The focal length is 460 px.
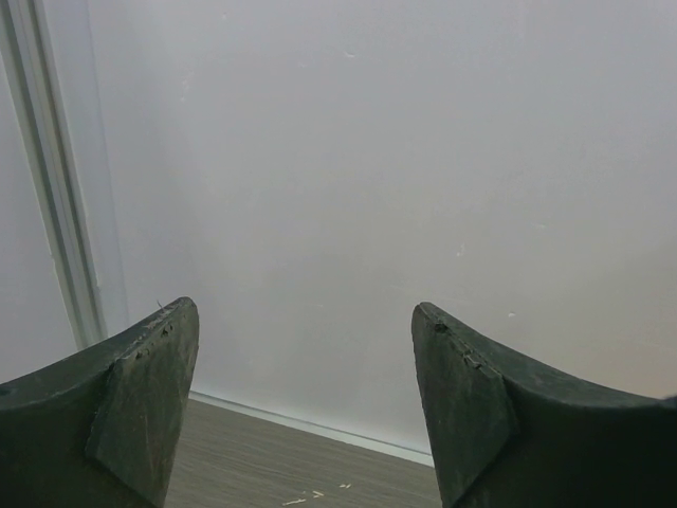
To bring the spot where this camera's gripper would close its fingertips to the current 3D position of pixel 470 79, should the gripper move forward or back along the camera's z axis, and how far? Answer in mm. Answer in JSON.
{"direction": "forward", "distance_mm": 215}

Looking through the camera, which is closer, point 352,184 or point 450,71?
point 450,71

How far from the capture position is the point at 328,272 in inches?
18.79

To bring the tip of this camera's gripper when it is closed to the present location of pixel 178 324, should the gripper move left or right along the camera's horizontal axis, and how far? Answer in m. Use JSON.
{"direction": "left", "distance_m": 0.034}

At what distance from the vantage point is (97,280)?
54.3 centimetres

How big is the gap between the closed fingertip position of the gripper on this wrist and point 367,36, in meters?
0.287

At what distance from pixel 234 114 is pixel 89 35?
148mm

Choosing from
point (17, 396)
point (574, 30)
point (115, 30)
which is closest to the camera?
point (17, 396)

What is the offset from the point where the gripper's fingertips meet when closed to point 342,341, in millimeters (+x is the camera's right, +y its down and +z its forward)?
(15, 81, 372)

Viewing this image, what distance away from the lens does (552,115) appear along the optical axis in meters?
0.366

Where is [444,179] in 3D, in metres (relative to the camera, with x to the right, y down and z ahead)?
(0.092, -0.065, 0.406)

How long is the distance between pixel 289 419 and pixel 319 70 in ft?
1.401

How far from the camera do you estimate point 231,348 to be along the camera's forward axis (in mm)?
560

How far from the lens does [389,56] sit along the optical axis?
36.5cm

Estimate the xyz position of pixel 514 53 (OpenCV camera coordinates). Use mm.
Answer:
(131, -150, 349)

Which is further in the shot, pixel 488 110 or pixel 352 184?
pixel 352 184

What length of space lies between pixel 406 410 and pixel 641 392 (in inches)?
9.65

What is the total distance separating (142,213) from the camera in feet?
1.580

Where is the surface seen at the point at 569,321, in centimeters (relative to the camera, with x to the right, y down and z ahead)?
(22.3, 6.5, 45.5)

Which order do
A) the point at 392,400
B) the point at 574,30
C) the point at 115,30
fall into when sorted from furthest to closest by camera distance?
the point at 392,400 → the point at 115,30 → the point at 574,30

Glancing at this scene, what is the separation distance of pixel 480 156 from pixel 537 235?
0.091m

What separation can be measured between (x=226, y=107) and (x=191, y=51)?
0.054 m

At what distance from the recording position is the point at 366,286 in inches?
18.82

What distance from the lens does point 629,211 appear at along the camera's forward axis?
391 mm

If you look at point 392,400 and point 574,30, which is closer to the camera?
point 574,30

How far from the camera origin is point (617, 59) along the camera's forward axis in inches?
13.38

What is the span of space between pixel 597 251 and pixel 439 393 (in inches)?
14.11
